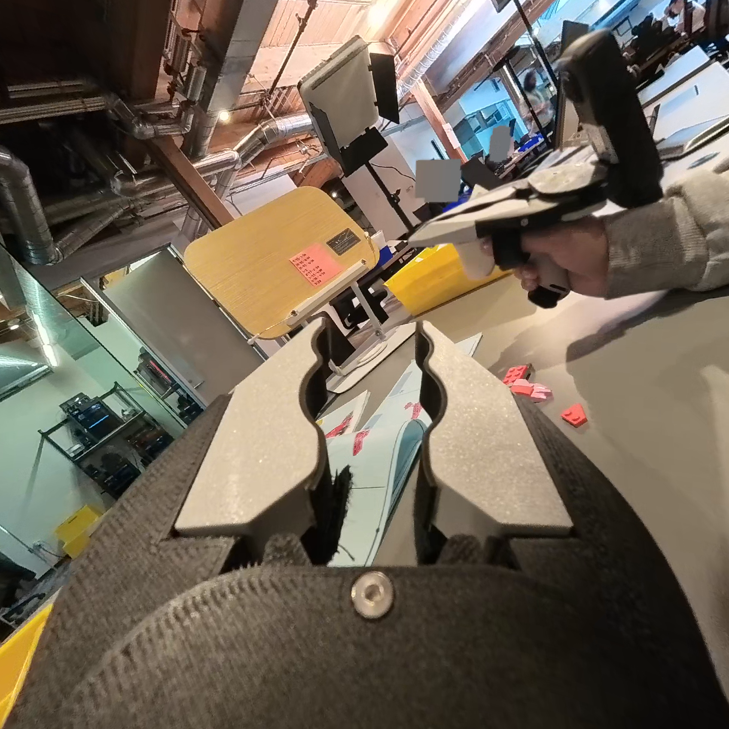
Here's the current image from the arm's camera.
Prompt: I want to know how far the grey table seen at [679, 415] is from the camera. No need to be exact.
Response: Roughly 18 centimeters

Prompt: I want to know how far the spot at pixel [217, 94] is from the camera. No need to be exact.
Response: Roughly 281 centimeters

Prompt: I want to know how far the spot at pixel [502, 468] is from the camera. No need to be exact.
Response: Roughly 7 centimeters

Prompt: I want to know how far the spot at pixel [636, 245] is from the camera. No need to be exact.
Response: Roughly 25 centimeters

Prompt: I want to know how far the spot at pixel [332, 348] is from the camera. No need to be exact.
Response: Roughly 325 centimeters

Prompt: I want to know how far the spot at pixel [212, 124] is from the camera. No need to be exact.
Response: Roughly 313 centimeters

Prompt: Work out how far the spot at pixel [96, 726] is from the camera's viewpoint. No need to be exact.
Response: Roughly 4 centimeters

